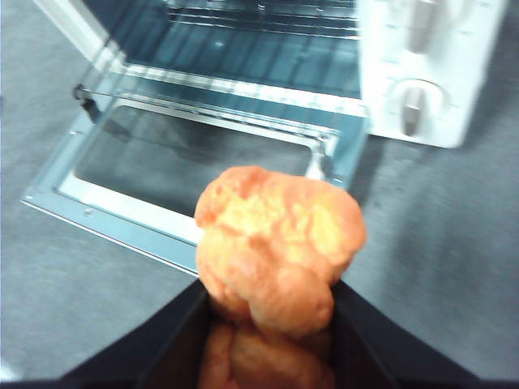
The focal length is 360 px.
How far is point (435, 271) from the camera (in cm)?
26.8
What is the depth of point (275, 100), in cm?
31.9
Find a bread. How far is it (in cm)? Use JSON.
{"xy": [280, 231], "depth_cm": 10.6}
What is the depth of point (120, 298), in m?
0.324
